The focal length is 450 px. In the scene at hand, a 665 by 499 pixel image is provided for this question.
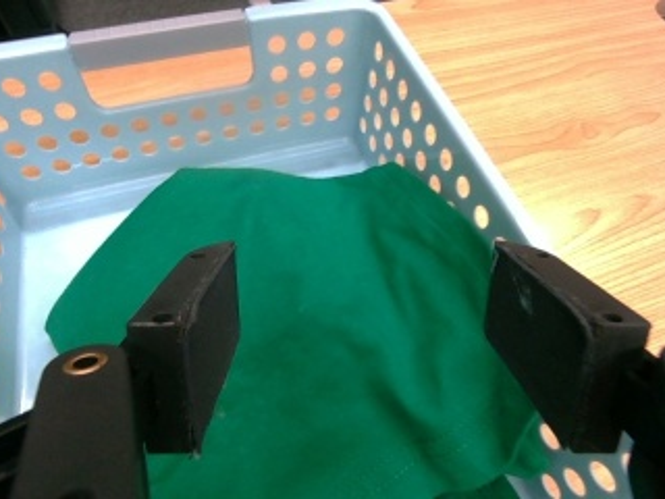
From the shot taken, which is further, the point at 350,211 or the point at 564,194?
the point at 564,194

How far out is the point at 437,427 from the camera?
0.155 m

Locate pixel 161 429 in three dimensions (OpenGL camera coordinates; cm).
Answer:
(-2.8, -2.9, -7.2)

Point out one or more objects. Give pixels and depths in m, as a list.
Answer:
- pale blue perforated basket (314, 63): 0.232 m
- green cloth (346, 281): 0.186 m

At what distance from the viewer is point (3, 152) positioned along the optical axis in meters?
0.211

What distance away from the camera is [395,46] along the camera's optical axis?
0.204m

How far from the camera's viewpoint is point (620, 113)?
0.312m

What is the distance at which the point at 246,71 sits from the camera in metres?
0.312

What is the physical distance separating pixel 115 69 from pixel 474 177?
26.1 cm

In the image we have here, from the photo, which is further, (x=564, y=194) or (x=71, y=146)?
(x=564, y=194)

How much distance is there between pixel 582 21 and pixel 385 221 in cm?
29.9

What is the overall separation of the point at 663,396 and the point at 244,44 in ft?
0.689

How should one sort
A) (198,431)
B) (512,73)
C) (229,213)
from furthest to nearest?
(512,73) → (229,213) → (198,431)

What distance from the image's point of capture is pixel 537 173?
27.8 cm

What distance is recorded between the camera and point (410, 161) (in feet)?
0.702

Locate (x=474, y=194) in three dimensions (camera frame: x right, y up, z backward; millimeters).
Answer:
(53, 21, -171)

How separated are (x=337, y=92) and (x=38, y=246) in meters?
0.179

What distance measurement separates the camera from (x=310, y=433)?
16.4 cm
